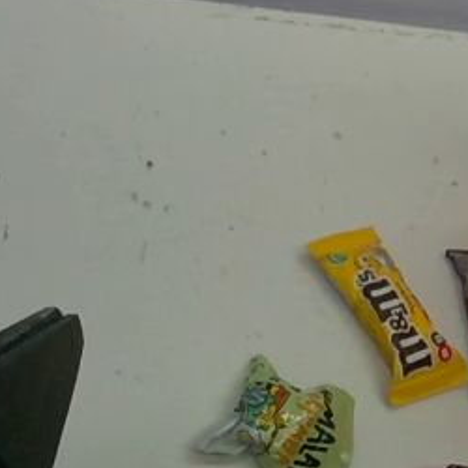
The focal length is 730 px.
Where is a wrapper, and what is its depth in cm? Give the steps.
Location: (294, 427)
Edges: (240, 400), (349, 467)
Size in pixels = √((349 - 240)² + (467 - 400)²) = 128 px
True size ≈ 8.1 cm
Distance from the camera = focal length · true size / size in pixels = 730 · 8.1 / 128 = 46.2 cm
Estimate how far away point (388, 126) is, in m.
0.650
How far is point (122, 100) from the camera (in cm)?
58.1
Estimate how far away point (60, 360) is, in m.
0.140
